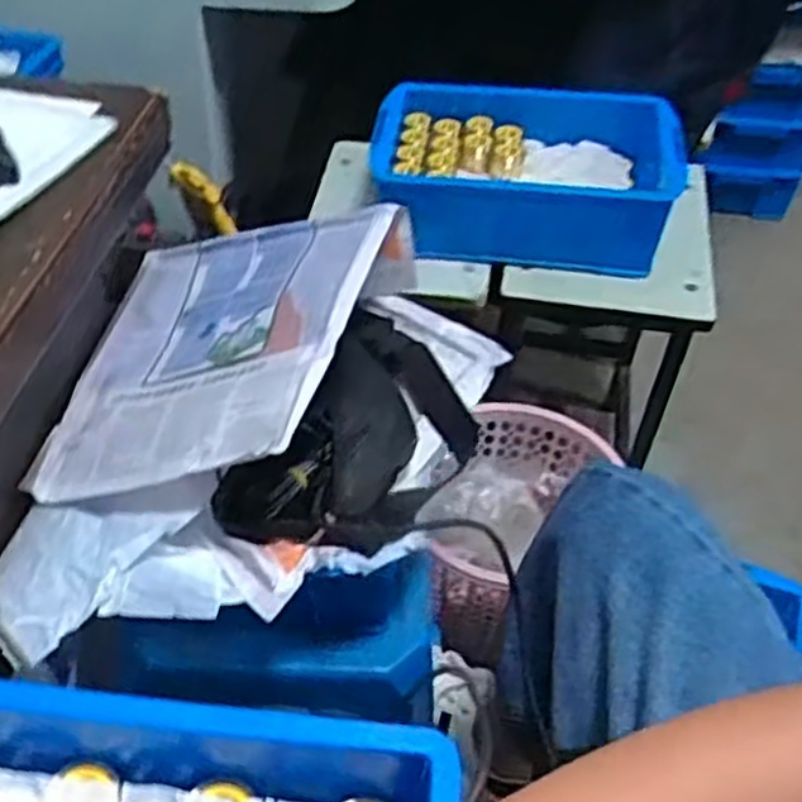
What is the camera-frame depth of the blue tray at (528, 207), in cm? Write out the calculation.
Opposite edges: (369, 166), (686, 187)
Real span parallel to the image plane ≈ 39.5 cm
Apparent span = √((686 - 369)² + (187 - 166)²) = 318 px
Focal length ≈ 890 px
Distance = focal length × real span / apparent span = 890 × 39.5 / 318 = 110.6 cm
